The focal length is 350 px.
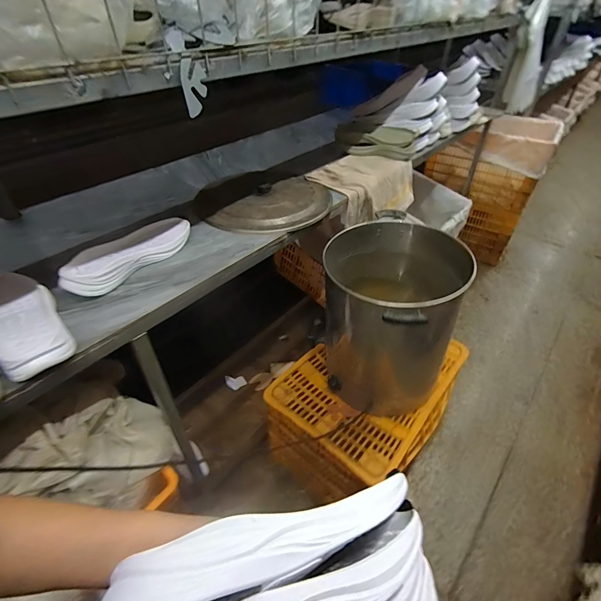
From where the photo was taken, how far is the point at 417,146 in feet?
4.27

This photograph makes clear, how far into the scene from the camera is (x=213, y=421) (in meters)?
1.58

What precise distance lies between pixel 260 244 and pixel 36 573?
2.239ft

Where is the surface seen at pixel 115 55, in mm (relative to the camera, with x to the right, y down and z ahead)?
(-242, -321, 458)

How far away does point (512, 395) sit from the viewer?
165.5 centimetres

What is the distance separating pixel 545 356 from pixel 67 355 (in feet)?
6.91

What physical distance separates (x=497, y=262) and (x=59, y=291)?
8.404 feet

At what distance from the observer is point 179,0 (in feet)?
1.66

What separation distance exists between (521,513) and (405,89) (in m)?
1.59

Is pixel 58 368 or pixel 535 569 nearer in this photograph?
pixel 58 368

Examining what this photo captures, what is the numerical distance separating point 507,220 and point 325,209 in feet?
6.01

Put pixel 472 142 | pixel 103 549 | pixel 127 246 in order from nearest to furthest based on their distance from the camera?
1. pixel 103 549
2. pixel 127 246
3. pixel 472 142

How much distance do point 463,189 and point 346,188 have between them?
1.54 meters

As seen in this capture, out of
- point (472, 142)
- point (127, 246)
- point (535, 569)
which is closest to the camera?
point (127, 246)

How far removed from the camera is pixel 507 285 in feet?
7.66

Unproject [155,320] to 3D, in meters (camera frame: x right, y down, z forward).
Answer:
(-0.288, 0.039, 0.699)

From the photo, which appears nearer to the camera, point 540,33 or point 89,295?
point 89,295

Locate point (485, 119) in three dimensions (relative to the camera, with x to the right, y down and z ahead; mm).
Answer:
(844, -828, 1600)

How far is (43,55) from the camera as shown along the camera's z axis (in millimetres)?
407

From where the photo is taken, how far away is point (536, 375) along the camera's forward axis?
1.75m

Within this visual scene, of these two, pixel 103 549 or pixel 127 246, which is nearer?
pixel 103 549

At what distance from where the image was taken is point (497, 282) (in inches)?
92.02

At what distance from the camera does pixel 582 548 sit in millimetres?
1184
